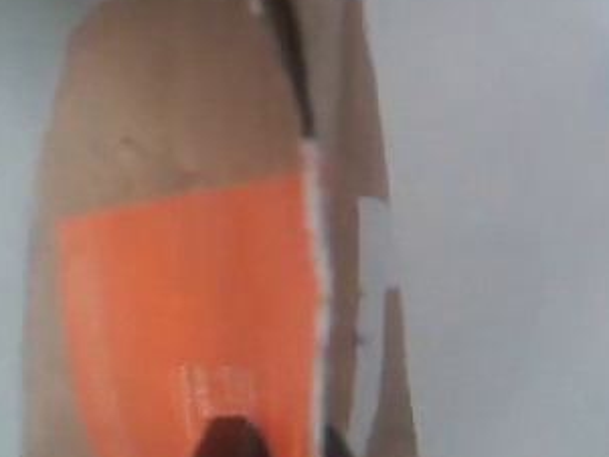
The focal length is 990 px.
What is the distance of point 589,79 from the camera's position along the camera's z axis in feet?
1.156

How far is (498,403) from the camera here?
327mm

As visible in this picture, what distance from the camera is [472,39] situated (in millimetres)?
340

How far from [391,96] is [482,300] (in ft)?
0.242

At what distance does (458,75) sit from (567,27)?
4.7 cm

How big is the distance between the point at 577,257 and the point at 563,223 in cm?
1.3

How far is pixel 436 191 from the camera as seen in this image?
1.081ft

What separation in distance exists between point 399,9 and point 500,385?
0.422 ft

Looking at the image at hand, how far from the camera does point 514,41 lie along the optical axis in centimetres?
34.5

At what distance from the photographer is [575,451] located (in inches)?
13.13

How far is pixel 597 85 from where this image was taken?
35.3cm

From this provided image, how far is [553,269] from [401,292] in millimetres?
56

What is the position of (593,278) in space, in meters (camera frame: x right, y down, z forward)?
(0.099, 0.017, 0.344)

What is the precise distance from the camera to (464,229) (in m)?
0.331

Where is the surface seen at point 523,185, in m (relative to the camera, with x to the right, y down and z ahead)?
(0.074, -0.015, 0.340)

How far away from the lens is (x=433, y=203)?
329 millimetres

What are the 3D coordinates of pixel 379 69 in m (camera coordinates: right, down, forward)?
(0.024, -0.052, 0.329)

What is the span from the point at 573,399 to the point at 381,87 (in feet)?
0.401
